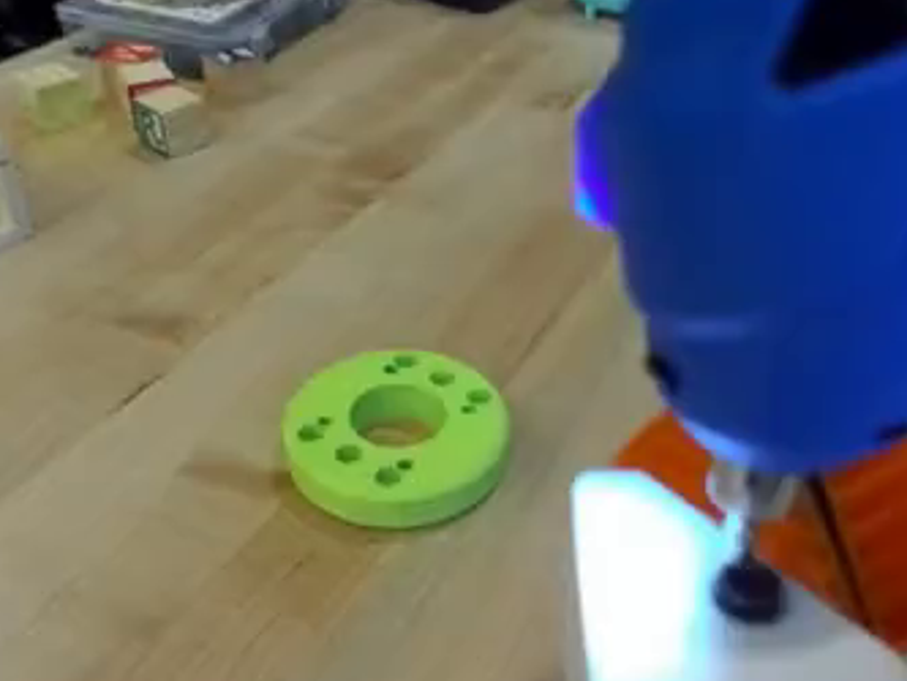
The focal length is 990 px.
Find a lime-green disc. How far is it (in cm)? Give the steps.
Position in the image: (393, 420)
Edge pixels: (284, 439), (507, 439)
Apparent size = 507 - 284 = 223 px
Actual size: about 8.5 cm
Distance from the camera = focal length * actual size / apparent size = 990 * 8.5 / 223 = 37.7 cm
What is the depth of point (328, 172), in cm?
58.4
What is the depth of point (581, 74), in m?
0.727
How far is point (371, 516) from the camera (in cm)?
36.2
